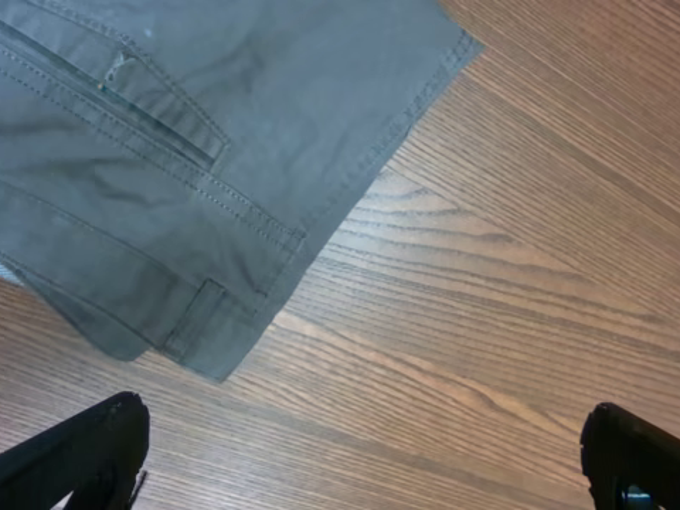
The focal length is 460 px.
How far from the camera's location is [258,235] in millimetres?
252

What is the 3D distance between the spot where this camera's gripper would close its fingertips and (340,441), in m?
0.275

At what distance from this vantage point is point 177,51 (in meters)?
0.230

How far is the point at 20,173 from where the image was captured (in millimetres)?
226

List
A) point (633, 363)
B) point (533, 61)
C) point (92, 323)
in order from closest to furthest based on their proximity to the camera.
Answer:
point (92, 323), point (533, 61), point (633, 363)

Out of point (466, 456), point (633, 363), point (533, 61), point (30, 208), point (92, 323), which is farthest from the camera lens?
point (633, 363)

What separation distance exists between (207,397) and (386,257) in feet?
0.520

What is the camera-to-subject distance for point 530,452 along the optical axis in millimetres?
393

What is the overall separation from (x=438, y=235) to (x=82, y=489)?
0.296m

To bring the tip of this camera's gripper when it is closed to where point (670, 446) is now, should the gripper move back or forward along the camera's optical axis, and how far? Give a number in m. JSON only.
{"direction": "back", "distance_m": 0.027}

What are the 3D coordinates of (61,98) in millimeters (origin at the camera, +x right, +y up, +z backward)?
(-131, 74, -225)

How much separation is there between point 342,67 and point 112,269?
159 mm

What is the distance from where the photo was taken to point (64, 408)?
0.986ft

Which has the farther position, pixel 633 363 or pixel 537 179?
pixel 633 363

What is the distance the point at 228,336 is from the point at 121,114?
4.96 inches

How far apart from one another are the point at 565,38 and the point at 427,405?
31.2cm

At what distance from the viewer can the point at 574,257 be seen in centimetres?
37.9

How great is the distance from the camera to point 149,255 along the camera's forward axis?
0.244m

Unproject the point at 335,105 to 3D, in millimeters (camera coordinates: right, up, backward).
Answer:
(-2, 79, -245)

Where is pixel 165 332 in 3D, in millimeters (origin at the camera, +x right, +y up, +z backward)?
(-93, -41, -251)

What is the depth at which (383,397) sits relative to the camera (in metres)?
0.352

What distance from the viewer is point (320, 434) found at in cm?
34.4

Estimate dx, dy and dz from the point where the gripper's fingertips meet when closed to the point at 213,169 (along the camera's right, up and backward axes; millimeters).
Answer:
(-69, 78, -145)

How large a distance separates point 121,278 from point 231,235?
0.061 m

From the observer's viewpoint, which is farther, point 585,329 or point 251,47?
point 585,329

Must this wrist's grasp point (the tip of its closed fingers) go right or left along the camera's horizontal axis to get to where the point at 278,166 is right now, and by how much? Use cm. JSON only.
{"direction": "left", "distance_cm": 3.7}
